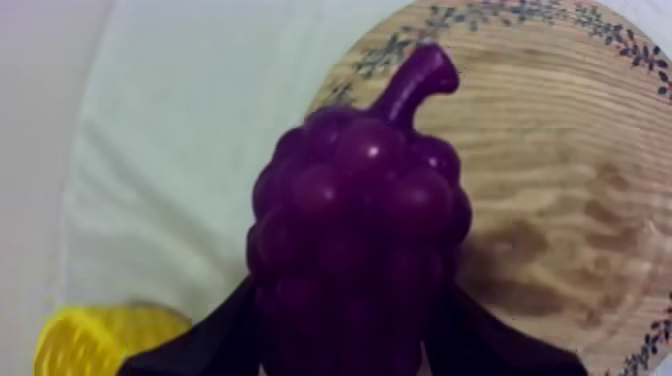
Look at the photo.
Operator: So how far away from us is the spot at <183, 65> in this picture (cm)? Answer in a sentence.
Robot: The z-distance from the camera to the spot at <183, 65> is 33.1 cm.
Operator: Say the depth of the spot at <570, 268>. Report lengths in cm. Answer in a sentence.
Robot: The camera sees the spot at <570, 268> at a depth of 23.6 cm.
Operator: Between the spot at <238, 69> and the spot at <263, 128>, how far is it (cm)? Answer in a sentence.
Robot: The straight-line distance between the spot at <263, 128> and the spot at <238, 69> is 6.0 cm.
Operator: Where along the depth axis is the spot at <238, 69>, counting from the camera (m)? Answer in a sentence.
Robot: The camera sees the spot at <238, 69> at a depth of 0.313 m.
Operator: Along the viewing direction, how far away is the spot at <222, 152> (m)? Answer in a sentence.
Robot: Along the camera's viewing axis, the spot at <222, 152> is 0.319 m out.
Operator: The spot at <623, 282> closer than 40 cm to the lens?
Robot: Yes.
